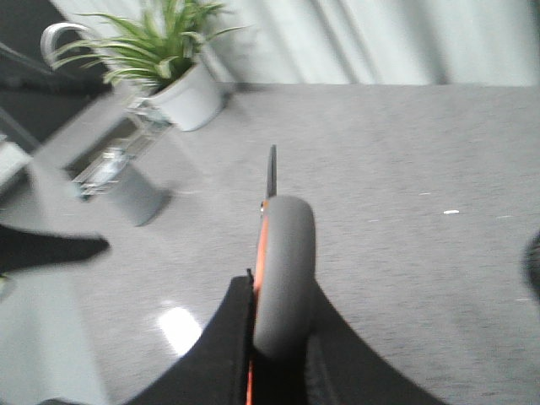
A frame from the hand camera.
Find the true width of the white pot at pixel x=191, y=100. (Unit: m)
0.158
